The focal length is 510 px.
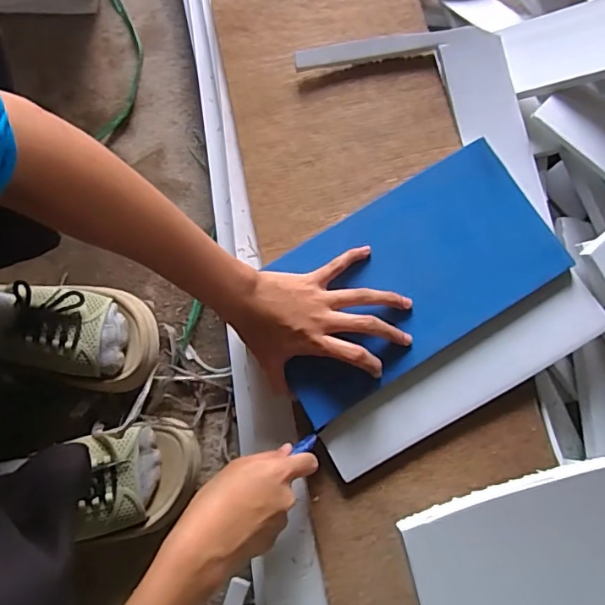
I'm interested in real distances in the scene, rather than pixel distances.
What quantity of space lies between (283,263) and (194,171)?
207 mm

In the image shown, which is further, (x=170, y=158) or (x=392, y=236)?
(x=170, y=158)

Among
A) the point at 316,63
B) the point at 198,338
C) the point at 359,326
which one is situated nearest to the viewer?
the point at 359,326

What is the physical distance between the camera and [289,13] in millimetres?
536

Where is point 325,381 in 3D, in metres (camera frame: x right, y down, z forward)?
(0.020, 0.067, 0.459)

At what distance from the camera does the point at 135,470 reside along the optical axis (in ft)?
1.673

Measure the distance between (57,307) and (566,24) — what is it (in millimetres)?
588

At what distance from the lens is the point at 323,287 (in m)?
0.465

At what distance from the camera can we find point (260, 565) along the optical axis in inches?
19.23

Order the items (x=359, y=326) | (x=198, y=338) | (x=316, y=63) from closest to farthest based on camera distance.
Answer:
(x=359, y=326), (x=316, y=63), (x=198, y=338)

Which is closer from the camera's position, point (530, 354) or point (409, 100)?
point (530, 354)

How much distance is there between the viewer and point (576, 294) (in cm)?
47.8

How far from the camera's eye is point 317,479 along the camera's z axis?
1.585ft

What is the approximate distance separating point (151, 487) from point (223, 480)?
16.4cm

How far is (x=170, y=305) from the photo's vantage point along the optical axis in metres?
0.581

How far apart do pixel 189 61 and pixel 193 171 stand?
144mm

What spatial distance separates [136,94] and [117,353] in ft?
1.040

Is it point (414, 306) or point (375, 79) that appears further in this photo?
point (375, 79)

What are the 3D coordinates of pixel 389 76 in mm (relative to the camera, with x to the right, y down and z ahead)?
(93, -242, 526)

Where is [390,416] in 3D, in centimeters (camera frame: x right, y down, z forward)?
(8.0, 10.1, 47.4)

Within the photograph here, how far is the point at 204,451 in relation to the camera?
0.559m

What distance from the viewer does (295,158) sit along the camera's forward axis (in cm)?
52.0

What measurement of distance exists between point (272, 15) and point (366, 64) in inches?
4.64
